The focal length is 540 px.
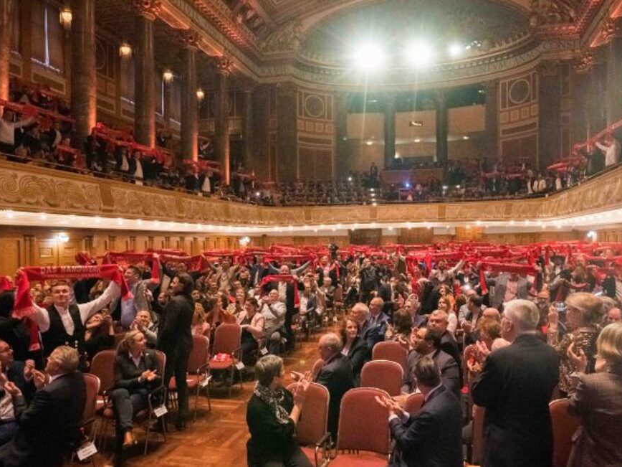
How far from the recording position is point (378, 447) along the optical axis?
12.2 feet

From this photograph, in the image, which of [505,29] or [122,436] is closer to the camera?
[122,436]

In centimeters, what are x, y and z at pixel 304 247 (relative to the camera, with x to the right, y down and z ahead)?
(-21, 43, 1633)

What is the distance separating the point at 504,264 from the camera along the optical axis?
7025 millimetres

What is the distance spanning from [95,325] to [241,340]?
7.73 ft

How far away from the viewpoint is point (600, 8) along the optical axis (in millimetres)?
20017

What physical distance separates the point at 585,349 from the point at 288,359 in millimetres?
5648

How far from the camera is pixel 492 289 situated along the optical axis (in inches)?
312

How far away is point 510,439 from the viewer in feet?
8.75

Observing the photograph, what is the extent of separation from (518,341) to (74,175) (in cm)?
1110

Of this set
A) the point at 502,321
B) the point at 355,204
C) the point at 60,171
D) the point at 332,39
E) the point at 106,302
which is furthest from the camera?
the point at 332,39

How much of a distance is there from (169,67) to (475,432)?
79.8 ft

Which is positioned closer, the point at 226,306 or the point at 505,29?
the point at 226,306

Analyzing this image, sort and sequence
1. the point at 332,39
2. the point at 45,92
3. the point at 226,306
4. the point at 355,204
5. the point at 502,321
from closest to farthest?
the point at 502,321, the point at 226,306, the point at 45,92, the point at 355,204, the point at 332,39

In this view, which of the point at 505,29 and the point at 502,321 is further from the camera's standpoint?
the point at 505,29

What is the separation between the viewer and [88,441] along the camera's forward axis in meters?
3.97

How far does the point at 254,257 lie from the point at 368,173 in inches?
666

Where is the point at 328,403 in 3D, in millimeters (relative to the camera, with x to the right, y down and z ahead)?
(125, 1230, 3900)

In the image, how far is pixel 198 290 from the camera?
8.46 metres

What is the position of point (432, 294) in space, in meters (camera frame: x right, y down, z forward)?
(1.64, 0.82, 7.32)

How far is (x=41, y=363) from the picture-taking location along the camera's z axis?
15.6 ft

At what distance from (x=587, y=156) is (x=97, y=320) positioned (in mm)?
16319

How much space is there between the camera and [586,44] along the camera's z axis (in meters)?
22.1
